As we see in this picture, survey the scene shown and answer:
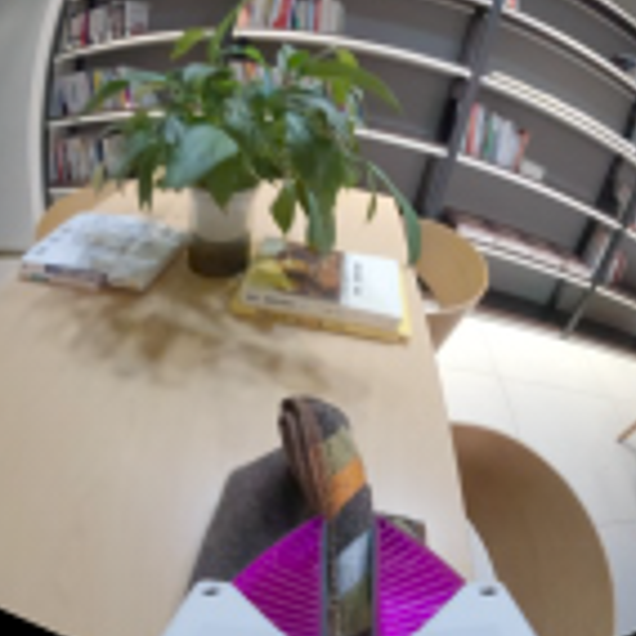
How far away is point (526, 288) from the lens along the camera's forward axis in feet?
7.46

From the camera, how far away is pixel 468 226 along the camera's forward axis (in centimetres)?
186.8

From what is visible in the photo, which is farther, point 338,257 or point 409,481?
point 338,257

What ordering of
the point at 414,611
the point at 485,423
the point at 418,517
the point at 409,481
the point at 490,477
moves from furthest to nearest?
the point at 485,423, the point at 490,477, the point at 409,481, the point at 418,517, the point at 414,611

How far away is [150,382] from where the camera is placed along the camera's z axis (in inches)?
15.04

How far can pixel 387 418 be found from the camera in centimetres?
39.8

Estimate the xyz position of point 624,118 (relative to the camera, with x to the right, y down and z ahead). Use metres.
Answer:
(1.704, -1.243, 1.474)

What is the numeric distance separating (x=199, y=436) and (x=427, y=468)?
222mm

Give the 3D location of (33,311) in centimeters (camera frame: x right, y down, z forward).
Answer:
(-40.2, -2.4, 44.2)

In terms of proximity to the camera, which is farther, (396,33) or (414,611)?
(396,33)

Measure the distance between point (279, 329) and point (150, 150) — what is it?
26.8 cm

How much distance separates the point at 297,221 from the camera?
786 millimetres

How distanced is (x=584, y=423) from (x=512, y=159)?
135.3 cm

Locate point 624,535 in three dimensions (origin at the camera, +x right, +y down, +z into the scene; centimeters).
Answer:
(122.3, 82.8, 100.5)

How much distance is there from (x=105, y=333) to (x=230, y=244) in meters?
0.21

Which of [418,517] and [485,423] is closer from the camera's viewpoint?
[418,517]

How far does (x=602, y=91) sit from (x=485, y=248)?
125.0 centimetres

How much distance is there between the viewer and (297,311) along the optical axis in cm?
49.0

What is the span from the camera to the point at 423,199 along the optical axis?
6.465 ft

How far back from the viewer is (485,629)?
0.07 meters

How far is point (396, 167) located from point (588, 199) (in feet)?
3.90

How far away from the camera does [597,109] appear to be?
149.9cm

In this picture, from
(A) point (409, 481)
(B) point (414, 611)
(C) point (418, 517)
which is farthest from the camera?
(A) point (409, 481)
